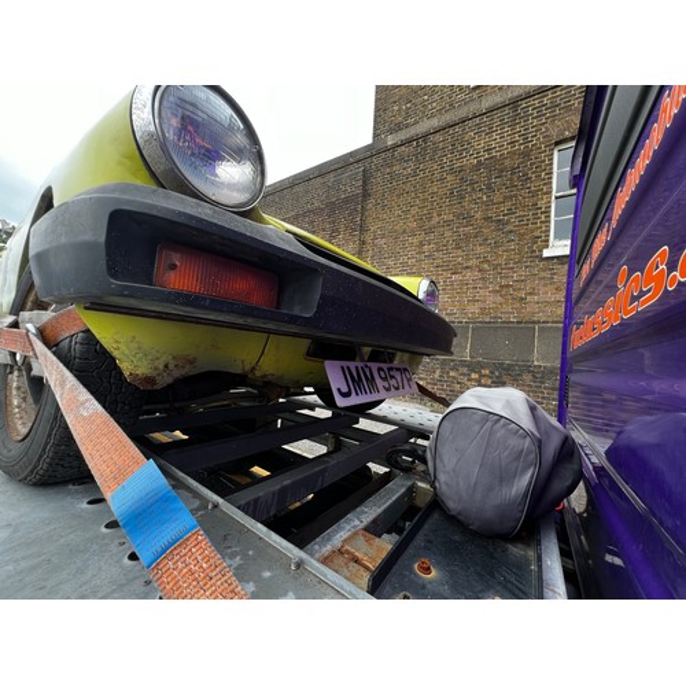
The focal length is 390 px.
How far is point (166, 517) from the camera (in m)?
0.712
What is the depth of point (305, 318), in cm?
96.8
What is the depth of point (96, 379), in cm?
113.9
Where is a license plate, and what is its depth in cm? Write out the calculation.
Position in the image: (368, 382)
Edges: (329, 380), (416, 384)
Size in the image = sqrt((416 - 329)**2 + (384 - 380)**2) = 87 px
Real size ~ 34.5 cm
Depth = focal length * real size / size in the image = 390 * 34.5 / 87 = 154.7 cm
